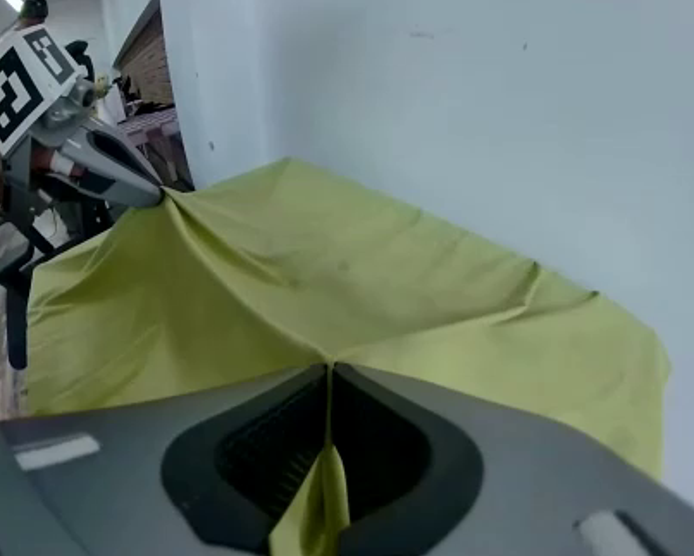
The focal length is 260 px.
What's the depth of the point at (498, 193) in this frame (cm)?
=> 39.6
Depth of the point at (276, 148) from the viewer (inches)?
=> 31.1
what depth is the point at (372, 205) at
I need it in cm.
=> 45.7
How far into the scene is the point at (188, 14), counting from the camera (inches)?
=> 16.6
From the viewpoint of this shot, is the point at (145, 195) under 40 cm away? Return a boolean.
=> true
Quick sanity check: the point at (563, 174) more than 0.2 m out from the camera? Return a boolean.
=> true
